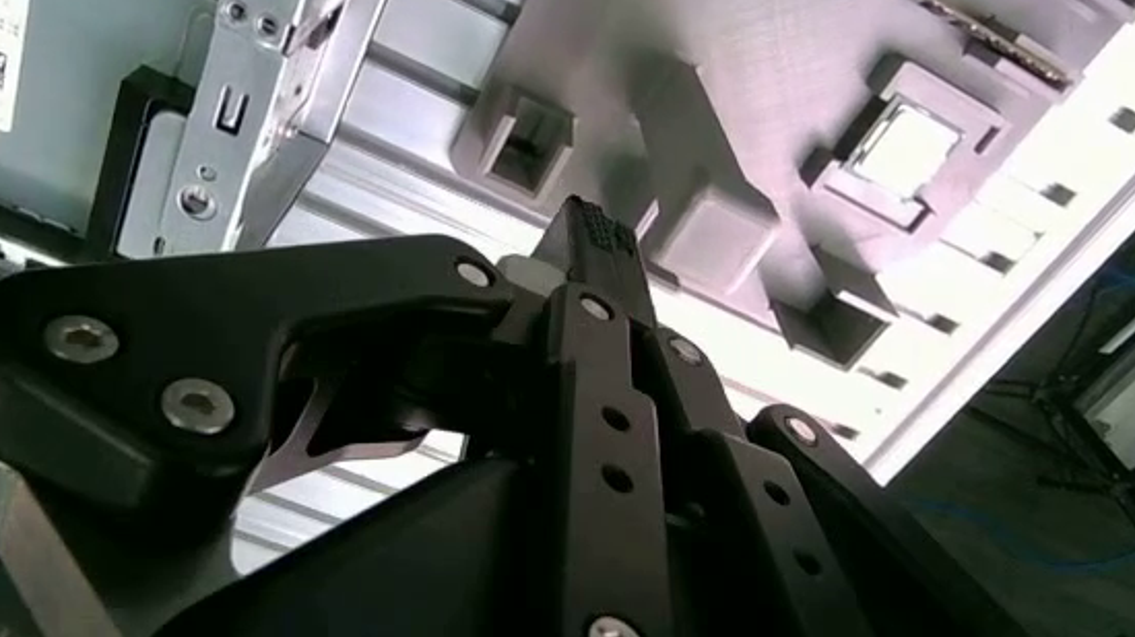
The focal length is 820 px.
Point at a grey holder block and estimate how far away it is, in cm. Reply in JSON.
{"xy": [853, 312], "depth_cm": 38.1}
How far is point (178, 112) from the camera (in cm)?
19.1
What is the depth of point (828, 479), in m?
0.11
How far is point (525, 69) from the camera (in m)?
0.35
